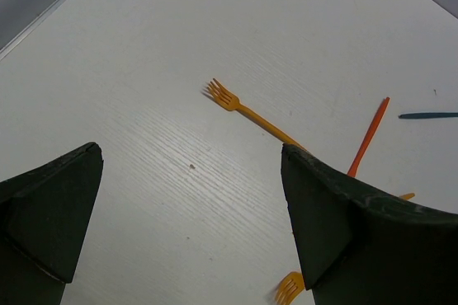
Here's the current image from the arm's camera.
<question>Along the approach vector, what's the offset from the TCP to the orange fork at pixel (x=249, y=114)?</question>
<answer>183 mm.</answer>
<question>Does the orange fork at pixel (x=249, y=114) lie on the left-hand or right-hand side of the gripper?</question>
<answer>Right.</answer>
